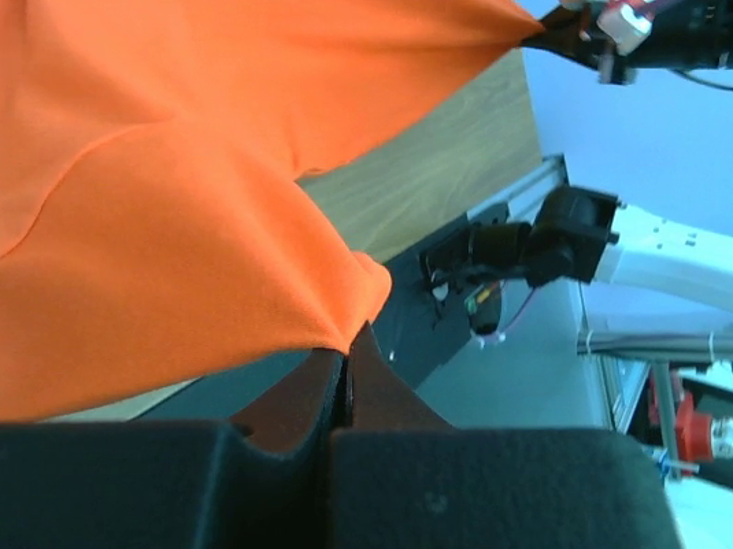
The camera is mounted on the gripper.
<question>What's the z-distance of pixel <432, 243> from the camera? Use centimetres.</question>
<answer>Somewhere near 53.0 centimetres.</answer>
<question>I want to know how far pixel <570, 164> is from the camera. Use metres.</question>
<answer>Depth: 0.797 metres.</answer>
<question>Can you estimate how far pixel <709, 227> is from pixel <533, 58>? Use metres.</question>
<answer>0.343 metres or so.</answer>
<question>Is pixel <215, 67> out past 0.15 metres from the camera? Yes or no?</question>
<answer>yes</answer>
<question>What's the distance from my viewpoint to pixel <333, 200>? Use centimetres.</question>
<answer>I'd say 42.4 centimetres.</answer>
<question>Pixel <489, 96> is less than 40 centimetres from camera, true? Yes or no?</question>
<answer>no</answer>
